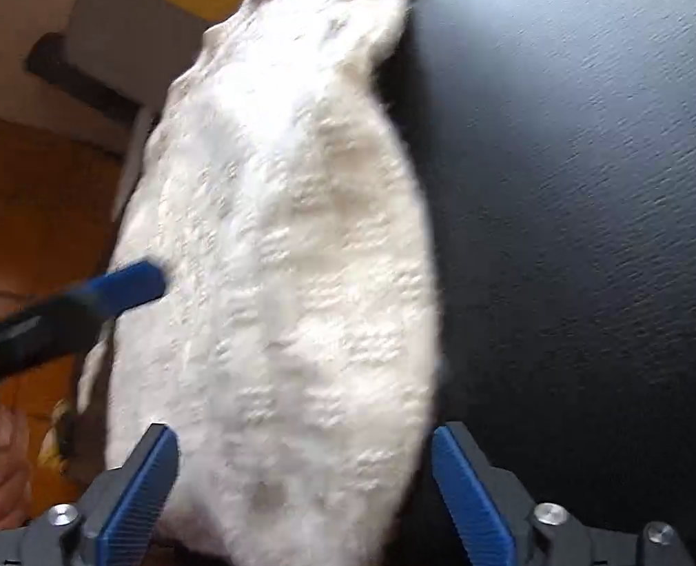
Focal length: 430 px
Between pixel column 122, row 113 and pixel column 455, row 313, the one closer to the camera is pixel column 455, row 313.
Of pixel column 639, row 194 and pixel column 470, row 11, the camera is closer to pixel column 639, row 194.
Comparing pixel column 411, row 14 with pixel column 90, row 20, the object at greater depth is pixel column 90, row 20.
